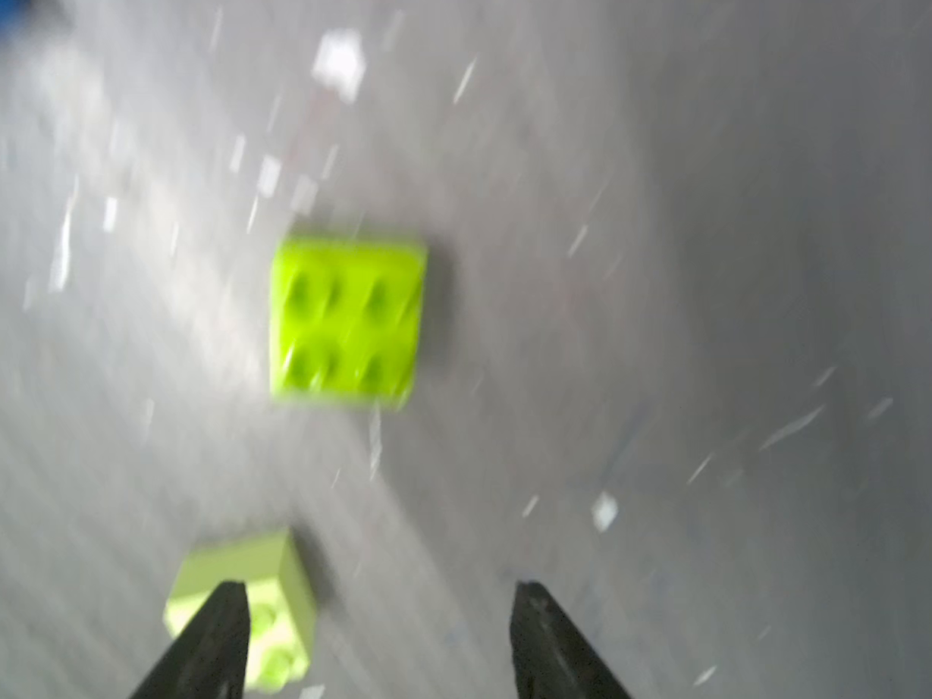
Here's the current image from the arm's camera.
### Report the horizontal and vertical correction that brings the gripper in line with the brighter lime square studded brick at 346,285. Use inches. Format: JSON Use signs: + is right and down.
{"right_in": -0.5, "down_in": -1.7}

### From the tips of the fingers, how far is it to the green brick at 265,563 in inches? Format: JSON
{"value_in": 2.6}

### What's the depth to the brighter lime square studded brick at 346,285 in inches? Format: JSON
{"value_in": 4.3}

